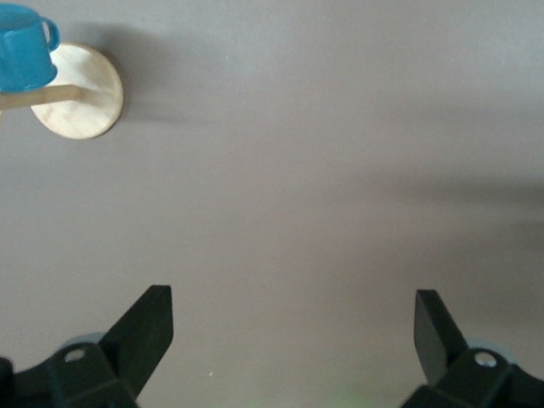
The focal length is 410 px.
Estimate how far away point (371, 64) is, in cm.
55.7
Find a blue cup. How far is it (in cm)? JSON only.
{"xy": [14, 47], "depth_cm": 41.2}
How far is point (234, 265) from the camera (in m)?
0.622
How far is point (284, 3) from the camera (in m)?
0.541
